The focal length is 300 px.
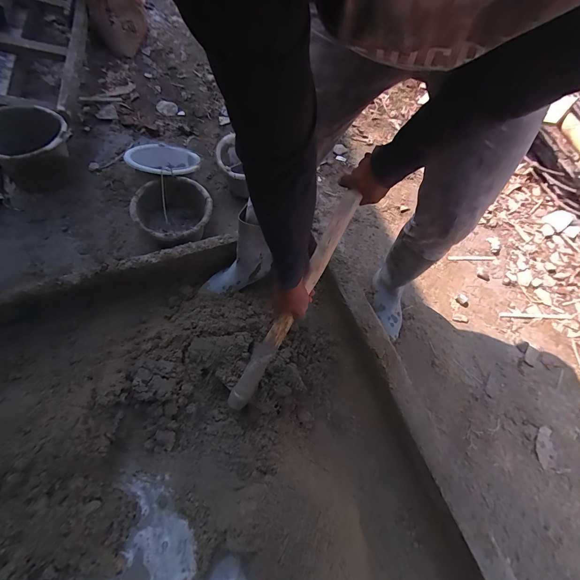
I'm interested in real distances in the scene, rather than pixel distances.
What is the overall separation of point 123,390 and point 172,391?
0.110 m

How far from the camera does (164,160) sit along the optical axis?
1.143 metres

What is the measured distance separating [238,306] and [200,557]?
616 millimetres

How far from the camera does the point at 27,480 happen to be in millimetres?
590

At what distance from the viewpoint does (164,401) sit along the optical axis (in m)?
0.733

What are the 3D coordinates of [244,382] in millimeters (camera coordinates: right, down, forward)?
(-110, 223, 724)

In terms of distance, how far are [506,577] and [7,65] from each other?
8.027ft

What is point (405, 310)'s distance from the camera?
3.492ft

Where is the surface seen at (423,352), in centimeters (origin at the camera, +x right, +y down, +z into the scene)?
(44.6, 20.9, 99.9)

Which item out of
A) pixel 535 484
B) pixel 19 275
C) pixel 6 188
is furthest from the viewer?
pixel 6 188

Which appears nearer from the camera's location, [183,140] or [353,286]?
[353,286]

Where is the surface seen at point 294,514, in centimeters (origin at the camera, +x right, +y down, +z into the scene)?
(0.9, 43.5, 58.1)

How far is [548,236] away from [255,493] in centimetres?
145.3

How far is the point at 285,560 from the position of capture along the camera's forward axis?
545mm

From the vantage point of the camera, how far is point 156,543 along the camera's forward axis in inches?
23.46

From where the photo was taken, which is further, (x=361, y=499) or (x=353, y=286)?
(x=353, y=286)

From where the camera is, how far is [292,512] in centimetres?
58.4

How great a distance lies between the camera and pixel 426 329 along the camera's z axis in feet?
3.414

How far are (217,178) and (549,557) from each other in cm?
162.6

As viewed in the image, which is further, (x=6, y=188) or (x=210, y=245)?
(x=6, y=188)

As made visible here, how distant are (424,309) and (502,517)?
0.616 m

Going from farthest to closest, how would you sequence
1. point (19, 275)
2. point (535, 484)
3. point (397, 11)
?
point (19, 275) > point (535, 484) > point (397, 11)

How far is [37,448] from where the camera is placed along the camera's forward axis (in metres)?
0.592
